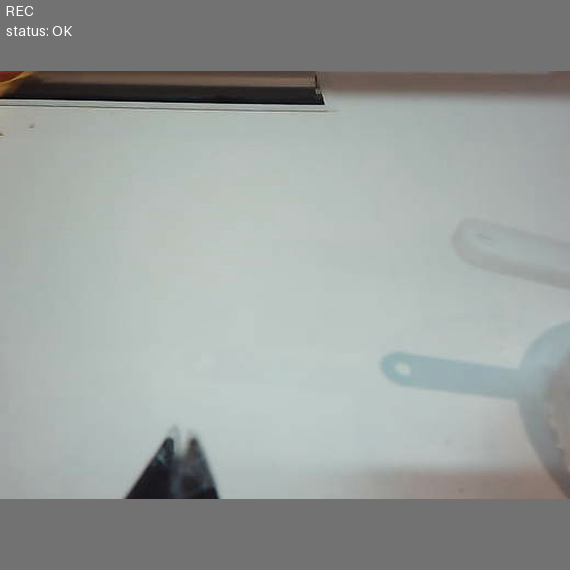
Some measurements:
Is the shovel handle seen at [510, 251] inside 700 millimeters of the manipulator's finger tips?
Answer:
yep
